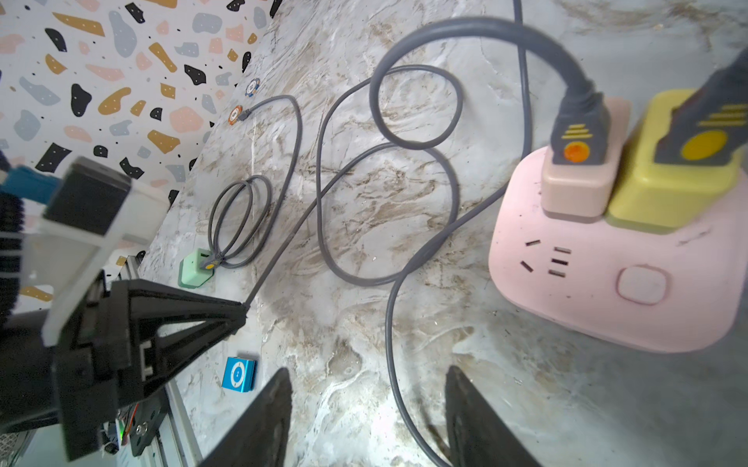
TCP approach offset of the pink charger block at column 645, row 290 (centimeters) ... 3.5
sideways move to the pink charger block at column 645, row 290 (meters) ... right by 0.126
